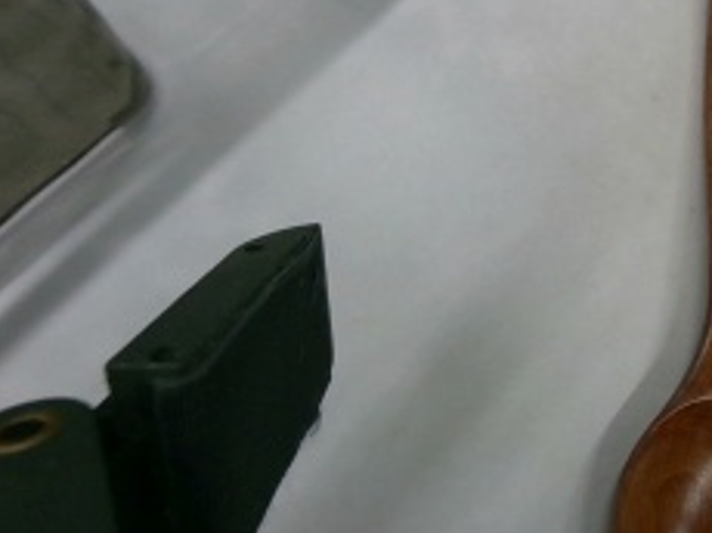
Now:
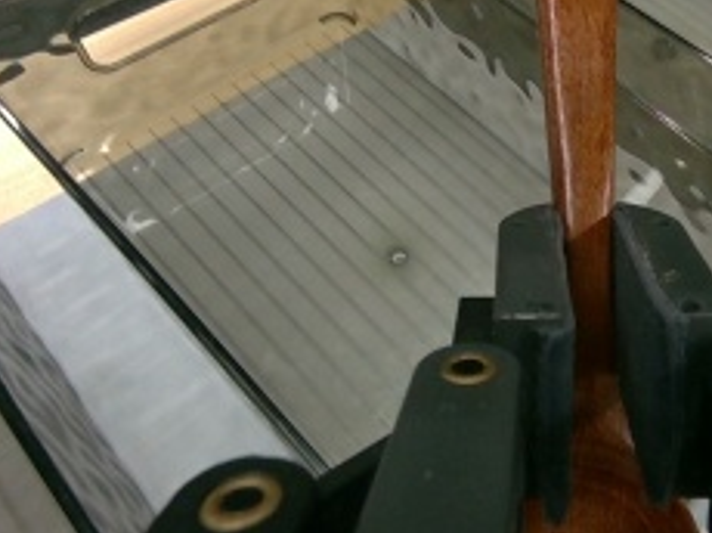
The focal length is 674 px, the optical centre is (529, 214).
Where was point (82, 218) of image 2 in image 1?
out of view
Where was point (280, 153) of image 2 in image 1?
out of view
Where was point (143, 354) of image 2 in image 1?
out of view
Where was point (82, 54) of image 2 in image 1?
out of view
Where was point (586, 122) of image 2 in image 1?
moved
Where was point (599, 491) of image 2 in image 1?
on the gripper
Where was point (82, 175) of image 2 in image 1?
out of view
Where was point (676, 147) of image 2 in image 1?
out of view
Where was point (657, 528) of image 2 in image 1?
on the gripper
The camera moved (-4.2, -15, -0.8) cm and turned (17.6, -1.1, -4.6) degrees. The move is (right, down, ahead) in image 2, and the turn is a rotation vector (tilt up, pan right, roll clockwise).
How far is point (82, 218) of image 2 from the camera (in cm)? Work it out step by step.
Same point in image 1: out of view, so can't triangulate
Depth by eye ≈ 26.2 cm
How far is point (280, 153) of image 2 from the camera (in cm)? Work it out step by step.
Same point in image 1: out of view, so can't triangulate
Depth by eye ≈ 28.9 cm
